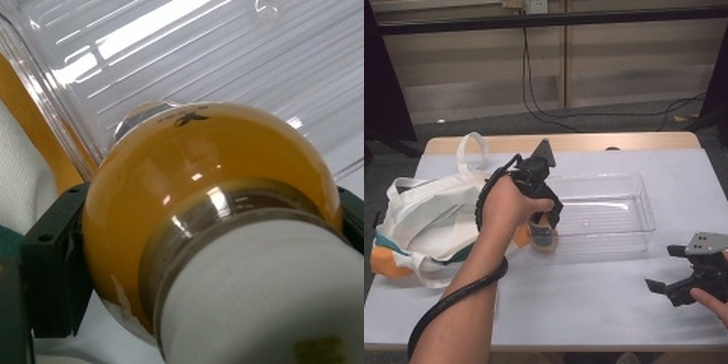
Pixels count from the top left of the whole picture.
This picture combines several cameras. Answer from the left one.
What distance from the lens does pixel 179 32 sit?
0.19 metres

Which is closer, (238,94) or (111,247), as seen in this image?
(111,247)

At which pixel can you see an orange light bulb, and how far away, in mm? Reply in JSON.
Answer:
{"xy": [199, 183], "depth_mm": 67}

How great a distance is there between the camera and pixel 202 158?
0.07 metres

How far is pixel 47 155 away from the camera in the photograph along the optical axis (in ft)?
0.42

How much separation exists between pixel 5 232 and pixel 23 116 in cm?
4.4

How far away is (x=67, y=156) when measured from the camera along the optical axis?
151 millimetres

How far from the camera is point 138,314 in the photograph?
0.240 feet

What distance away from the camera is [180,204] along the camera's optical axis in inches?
2.61

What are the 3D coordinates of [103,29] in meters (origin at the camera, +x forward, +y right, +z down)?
(0.179, -0.043, -0.084)

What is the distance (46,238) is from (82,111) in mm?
125

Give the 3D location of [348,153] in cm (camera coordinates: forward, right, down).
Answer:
(22.2, 11.1, -1.9)

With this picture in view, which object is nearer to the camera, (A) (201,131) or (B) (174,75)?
(A) (201,131)

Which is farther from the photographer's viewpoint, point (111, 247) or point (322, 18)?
point (322, 18)

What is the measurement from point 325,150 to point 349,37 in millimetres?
71

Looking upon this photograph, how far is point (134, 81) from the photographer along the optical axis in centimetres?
18.7

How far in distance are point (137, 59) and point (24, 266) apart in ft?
0.47

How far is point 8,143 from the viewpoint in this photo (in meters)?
0.11
